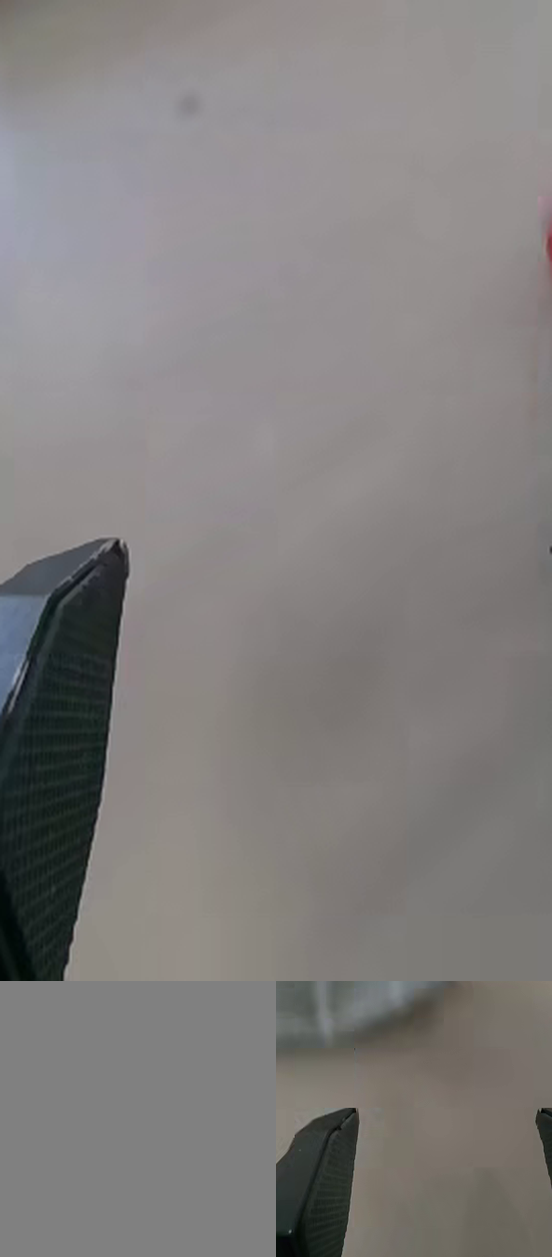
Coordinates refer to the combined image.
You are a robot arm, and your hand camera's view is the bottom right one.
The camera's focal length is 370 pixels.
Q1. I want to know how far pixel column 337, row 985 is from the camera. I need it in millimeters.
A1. 178 millimeters.

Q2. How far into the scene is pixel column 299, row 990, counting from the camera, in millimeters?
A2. 180 millimeters.

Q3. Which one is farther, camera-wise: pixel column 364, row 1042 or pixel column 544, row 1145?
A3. Pixel column 364, row 1042.

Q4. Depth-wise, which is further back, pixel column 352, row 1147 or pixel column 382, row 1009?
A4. Pixel column 382, row 1009.

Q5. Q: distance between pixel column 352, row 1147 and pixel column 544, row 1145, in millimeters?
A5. 46 millimeters.

